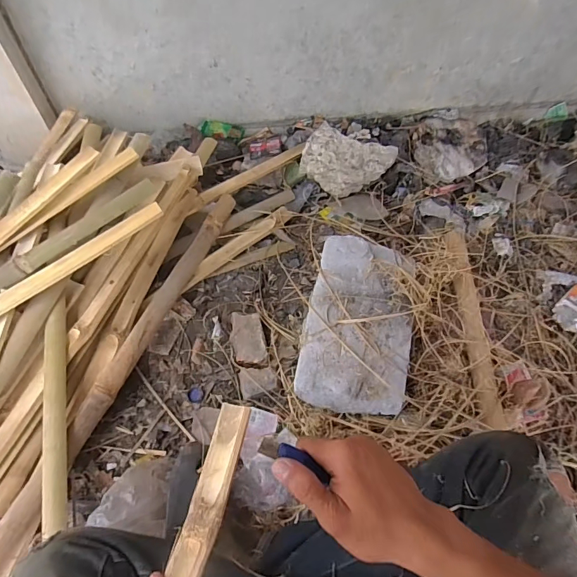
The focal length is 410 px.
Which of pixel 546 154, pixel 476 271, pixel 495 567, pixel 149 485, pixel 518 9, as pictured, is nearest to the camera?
pixel 495 567

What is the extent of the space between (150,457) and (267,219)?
1.853 ft

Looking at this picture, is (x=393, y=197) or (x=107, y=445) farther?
(x=393, y=197)

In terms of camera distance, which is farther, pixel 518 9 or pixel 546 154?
pixel 546 154

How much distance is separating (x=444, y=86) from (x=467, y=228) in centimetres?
40.1

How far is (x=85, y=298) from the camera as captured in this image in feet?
2.481

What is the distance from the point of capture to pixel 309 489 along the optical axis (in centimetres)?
32.3

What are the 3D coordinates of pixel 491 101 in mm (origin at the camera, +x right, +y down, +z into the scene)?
(577, -532, 1152)

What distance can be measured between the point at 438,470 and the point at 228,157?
88.8 centimetres

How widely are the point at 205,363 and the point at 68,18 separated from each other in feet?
2.581

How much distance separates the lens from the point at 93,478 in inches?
27.53

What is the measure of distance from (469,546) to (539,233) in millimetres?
900

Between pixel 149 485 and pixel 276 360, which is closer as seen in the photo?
pixel 149 485

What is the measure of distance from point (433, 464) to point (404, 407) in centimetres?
16.3

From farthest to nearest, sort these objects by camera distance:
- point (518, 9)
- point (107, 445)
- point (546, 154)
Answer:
point (546, 154)
point (518, 9)
point (107, 445)

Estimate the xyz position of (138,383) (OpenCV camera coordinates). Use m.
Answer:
(-0.294, 0.186, 0.797)

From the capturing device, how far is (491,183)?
1094 millimetres

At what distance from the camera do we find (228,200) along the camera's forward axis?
962mm

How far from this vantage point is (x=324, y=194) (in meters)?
1.055

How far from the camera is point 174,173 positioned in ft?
2.898

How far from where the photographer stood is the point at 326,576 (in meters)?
0.551

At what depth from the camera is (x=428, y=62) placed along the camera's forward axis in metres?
1.040

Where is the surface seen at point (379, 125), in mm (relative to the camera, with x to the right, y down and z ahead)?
(257, -458, 1140)
